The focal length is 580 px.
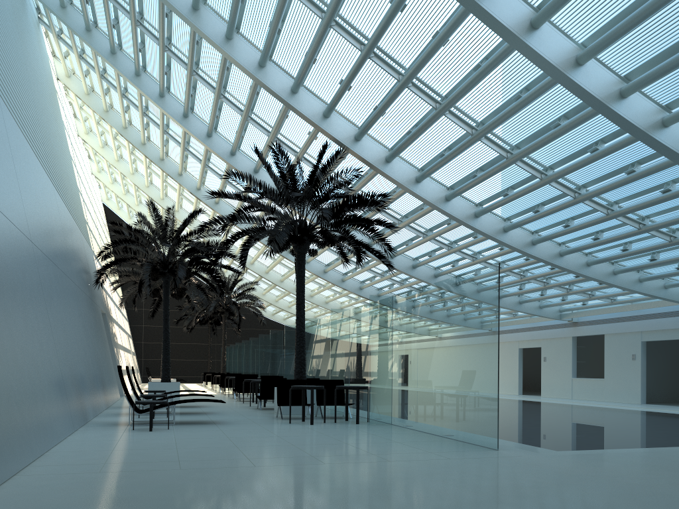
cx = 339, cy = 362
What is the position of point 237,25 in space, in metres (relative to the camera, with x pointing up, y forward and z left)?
(8.05, 13.83, 2.45)

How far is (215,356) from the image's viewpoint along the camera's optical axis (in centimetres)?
4400

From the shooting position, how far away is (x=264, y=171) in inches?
794

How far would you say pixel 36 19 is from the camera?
19896 mm

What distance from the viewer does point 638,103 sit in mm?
9659

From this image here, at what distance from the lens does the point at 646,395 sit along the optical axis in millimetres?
22086

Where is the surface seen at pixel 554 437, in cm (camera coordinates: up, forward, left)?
(-133, 1018, -378)

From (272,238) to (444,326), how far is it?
200 inches

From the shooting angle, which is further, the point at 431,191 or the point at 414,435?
the point at 431,191

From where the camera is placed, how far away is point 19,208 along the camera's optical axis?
928 cm

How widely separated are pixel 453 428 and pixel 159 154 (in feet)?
68.6

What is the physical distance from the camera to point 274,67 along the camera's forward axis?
1412 centimetres

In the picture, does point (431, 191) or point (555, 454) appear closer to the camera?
point (555, 454)

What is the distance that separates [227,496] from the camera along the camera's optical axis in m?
4.99

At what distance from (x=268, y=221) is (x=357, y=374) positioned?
18.8ft

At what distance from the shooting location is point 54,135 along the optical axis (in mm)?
17434

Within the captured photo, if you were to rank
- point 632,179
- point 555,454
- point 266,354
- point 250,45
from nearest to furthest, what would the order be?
point 555,454
point 632,179
point 250,45
point 266,354

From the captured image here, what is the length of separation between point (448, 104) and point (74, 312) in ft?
30.7

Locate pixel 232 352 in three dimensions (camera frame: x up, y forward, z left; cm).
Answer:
(57, 3625, 672)

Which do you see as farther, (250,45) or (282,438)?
(250,45)

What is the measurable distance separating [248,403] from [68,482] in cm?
1322

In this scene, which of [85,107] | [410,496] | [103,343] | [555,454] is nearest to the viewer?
[410,496]

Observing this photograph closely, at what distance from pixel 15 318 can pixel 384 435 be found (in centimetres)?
577
